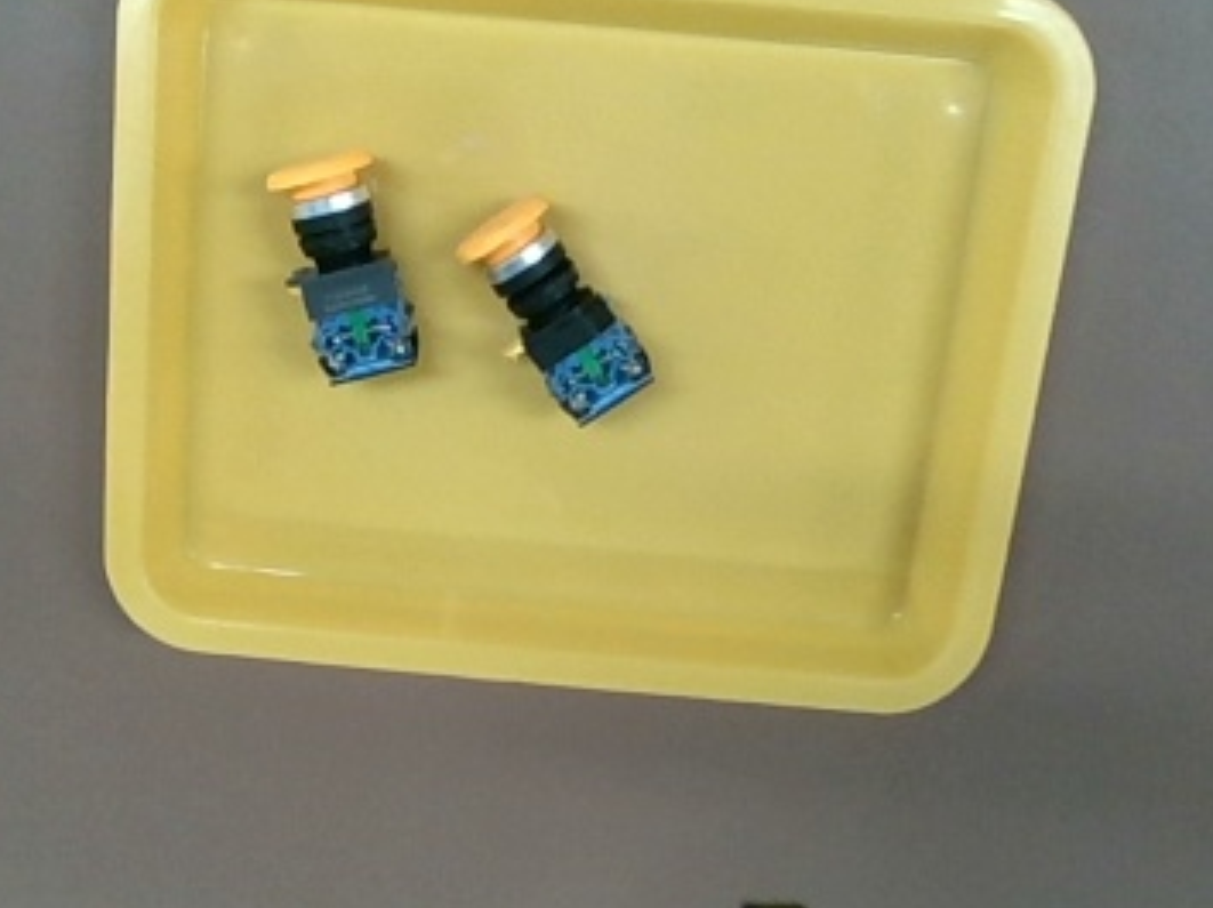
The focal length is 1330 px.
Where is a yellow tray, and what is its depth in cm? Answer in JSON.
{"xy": [806, 166], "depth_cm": 47.9}
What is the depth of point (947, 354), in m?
0.491
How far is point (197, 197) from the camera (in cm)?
49.0
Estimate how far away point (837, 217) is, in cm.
48.3
